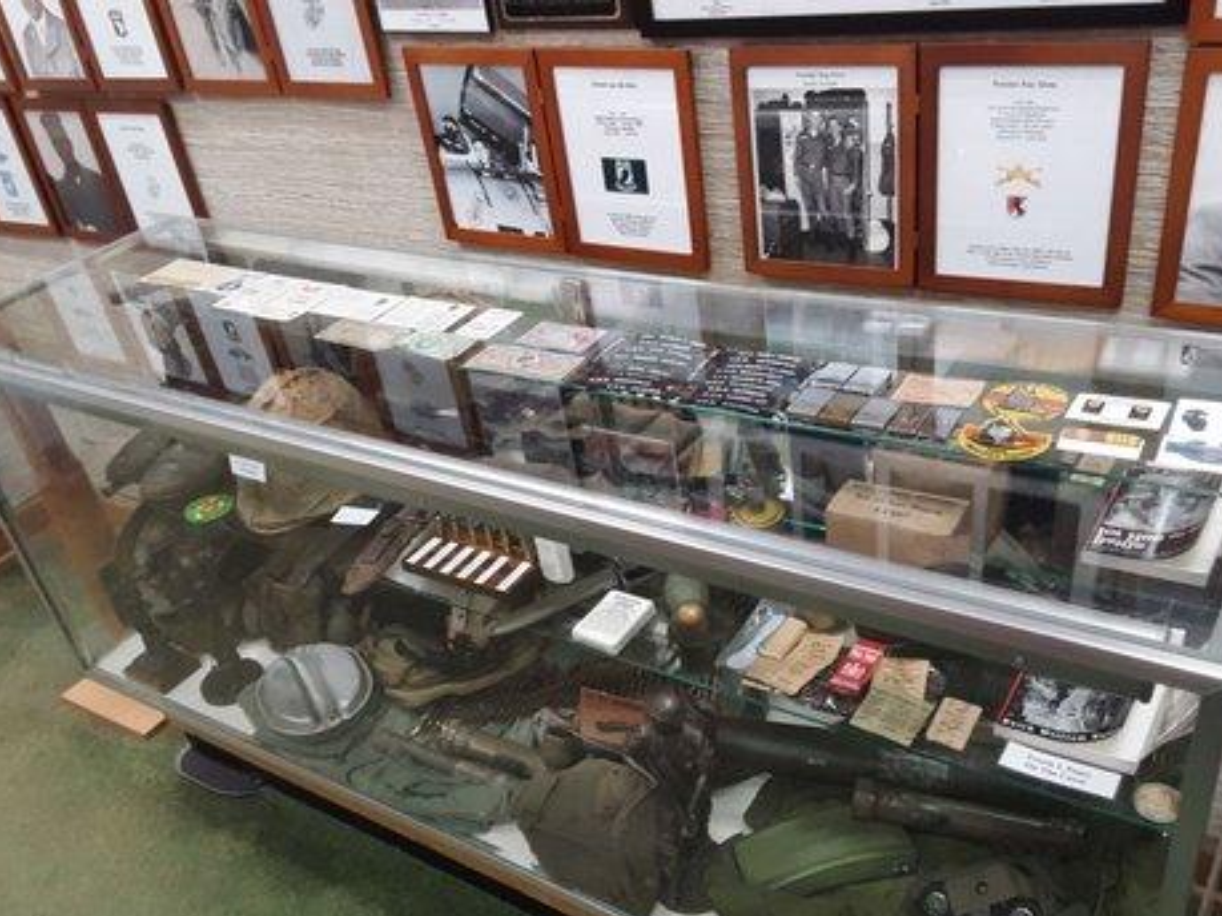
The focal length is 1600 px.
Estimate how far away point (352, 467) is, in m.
1.803
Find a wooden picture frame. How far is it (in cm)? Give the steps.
Location: (1028, 174)
Endpoints: (1020, 296), (1052, 43)
Apparent size = √((1052 − 1020)² + (296 − 43)²) = 255 px
True size ≈ 27.5 cm
Depth = focal length × true size / apparent size = 1600 × 27.5 / 255 = 172.5 cm
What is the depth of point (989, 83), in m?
1.742
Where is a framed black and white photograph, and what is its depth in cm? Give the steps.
Location: (826, 161)
Endpoints: (815, 46), (842, 283)
Apparent size = √((842 − 815)² + (283 − 46)²) = 239 px
True size ≈ 28.3 cm
Depth = focal length × true size / apparent size = 1600 × 28.3 / 239 = 189.5 cm
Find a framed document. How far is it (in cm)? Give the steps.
Location: (1031, 169)
Endpoints: (1015, 296), (1044, 43)
Apparent size = √((1044 − 1015)² + (296 − 43)²) = 255 px
True size ≈ 28.3 cm
Depth = focal length × true size / apparent size = 1600 × 28.3 / 255 = 177.6 cm
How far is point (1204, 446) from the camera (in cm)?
160.5
